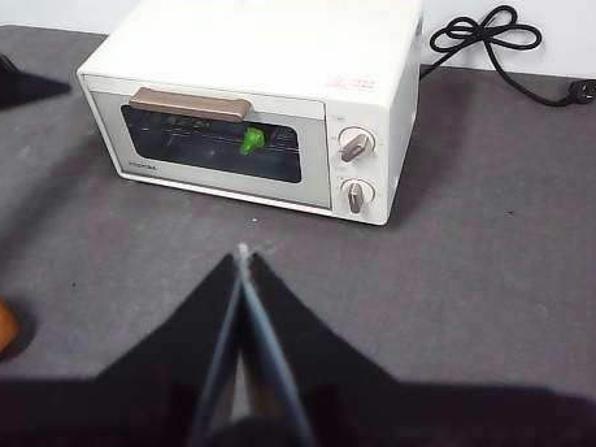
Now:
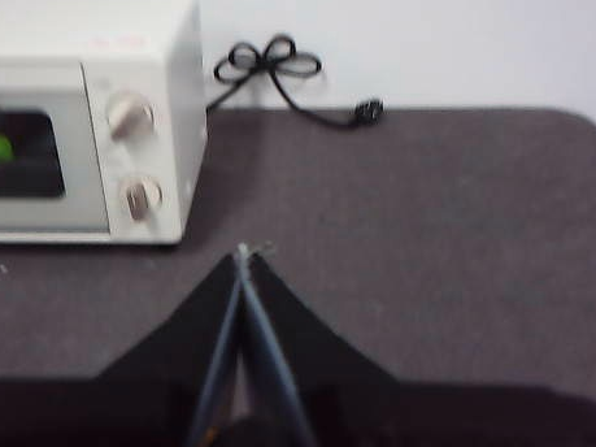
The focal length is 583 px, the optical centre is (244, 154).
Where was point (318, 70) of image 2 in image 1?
[537, 42]
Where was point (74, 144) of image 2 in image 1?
[312, 152]
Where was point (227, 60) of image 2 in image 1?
[445, 31]
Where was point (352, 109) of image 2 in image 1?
[567, 85]
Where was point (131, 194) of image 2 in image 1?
[352, 193]
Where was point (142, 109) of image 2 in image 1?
[366, 139]
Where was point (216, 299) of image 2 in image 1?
on the gripper
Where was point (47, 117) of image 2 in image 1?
[294, 131]
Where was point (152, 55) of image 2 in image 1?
[379, 104]
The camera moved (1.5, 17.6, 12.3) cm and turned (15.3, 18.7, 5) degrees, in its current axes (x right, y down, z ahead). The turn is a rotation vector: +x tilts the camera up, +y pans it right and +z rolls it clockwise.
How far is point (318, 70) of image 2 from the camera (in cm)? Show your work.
Match in image 1: (537, 42)
Lens distortion: small
Corrected for the turn = (537, 42) rotated by (-15.3, -18.7, -5) degrees = (319, 189)
Parallax in y = 189 - 70 = 119 px
Pixels from centre = 189 - 154 = 35 px
Depth = (focal length · move down - pixels from centre · move ahead) / parallax = (583 · 17.6 - 35 · 12.3) / 119 = (10260.8 - 430.5) / 119 = 9830.3 / 119 = 82.6 cm
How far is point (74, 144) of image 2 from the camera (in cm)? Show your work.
Match in image 1: (312, 152)
Lens distortion: small
Corrected for the turn = (312, 152) rotated by (-15.3, -18.7, -5) degrees = (124, 316)
Parallax in y = 316 - 144 = 172 px
Pixels from centre = 316 - 154 = 162 px
Depth = (focal length · move down - pixels from centre · move ahead) / parallax = (583 · 17.6 - 162 · 12.3) / 172 = (10260.8 - 1992.6) / 172 = 8268.2 / 172 = 48.1 cm
